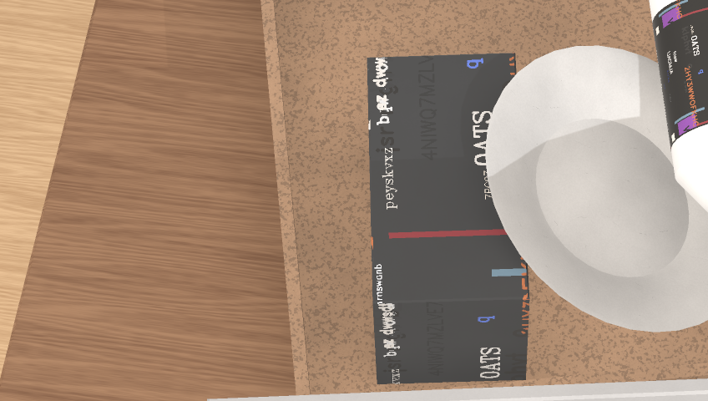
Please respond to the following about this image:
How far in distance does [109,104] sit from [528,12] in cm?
21.3

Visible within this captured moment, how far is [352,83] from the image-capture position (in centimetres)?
134.3

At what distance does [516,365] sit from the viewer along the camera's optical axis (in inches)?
48.85

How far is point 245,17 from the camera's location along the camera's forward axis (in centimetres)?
137.1

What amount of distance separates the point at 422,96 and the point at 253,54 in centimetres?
14.2

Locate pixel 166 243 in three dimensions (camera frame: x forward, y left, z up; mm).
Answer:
(1303, 90, -21)

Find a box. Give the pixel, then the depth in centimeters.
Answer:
(441, 225), 120.9 centimeters

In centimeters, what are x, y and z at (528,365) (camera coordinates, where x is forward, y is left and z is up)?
(125.8, -8.1, -7.6)

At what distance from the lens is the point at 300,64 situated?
4.428ft

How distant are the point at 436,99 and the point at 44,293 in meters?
0.21

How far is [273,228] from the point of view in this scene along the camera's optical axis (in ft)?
4.28

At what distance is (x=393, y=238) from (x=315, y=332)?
86 millimetres

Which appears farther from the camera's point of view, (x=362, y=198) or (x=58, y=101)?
(x=58, y=101)

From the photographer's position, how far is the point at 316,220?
130.2 centimetres

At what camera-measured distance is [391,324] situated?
1206mm

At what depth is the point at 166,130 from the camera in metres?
1.34

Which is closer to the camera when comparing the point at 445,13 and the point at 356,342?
the point at 356,342
